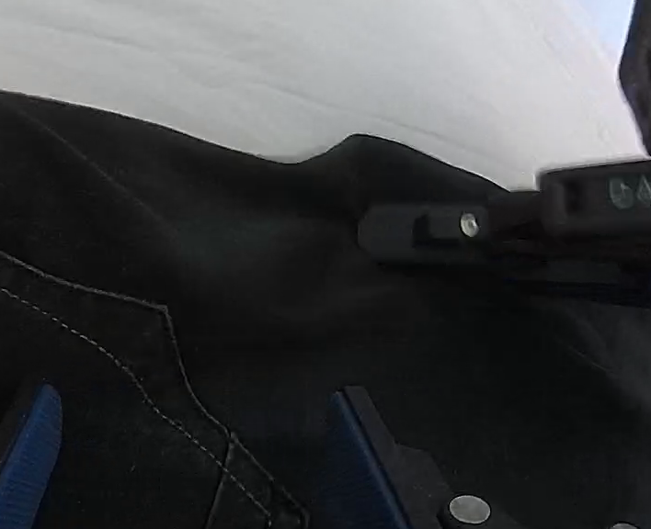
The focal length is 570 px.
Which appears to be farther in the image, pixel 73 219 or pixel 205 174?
pixel 205 174

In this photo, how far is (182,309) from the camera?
0.470 ft

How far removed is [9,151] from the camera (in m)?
0.139

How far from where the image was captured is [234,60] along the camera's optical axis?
0.222m

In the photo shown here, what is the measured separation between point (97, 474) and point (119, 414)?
16 millimetres

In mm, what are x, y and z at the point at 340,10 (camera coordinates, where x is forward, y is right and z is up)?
(295, 13, 139)

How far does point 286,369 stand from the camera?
15.2 cm

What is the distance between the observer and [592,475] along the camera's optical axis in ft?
0.691

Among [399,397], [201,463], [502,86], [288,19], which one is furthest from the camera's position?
[502,86]

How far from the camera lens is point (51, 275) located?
5.12 inches

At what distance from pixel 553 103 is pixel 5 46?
0.373m

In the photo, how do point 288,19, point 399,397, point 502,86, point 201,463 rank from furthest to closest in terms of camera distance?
1. point 502,86
2. point 288,19
3. point 399,397
4. point 201,463

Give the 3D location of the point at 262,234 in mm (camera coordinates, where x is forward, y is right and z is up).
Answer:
(171, -19, 9)

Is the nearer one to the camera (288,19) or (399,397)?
(399,397)

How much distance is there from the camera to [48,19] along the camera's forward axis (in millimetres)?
181

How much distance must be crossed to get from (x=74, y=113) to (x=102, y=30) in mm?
52

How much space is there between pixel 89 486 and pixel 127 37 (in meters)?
0.163

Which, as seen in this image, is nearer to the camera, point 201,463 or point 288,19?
point 201,463

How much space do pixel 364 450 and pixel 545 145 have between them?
299mm

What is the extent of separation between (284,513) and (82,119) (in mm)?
129

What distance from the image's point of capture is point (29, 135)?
0.472 feet

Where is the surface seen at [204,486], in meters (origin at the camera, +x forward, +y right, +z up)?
(0.128, -0.027, -0.054)

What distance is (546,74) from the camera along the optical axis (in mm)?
430
